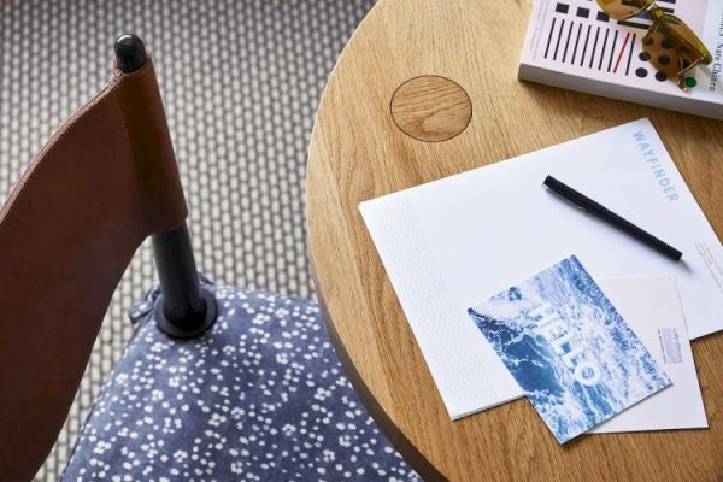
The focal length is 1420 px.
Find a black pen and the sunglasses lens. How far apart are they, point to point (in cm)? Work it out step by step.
Black pen: pixel (611, 217), depth ~ 120.2 cm
Sunglasses lens: pixel (671, 46), depth ~ 124.9 cm
Offset in the image plane ~ 16.3 cm
Depth offset = 124.9 - 120.2 = 4.7 cm
Distance = sqrt(offset in the image plane**2 + depth offset**2) = sqrt(16.3**2 + 4.7**2) = 17.0 cm
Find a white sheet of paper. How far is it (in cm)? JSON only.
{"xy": [666, 350], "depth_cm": 115.4}
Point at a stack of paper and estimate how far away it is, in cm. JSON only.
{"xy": [538, 235], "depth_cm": 120.1}
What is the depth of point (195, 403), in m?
1.31
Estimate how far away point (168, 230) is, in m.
1.29
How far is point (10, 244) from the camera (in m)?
1.06
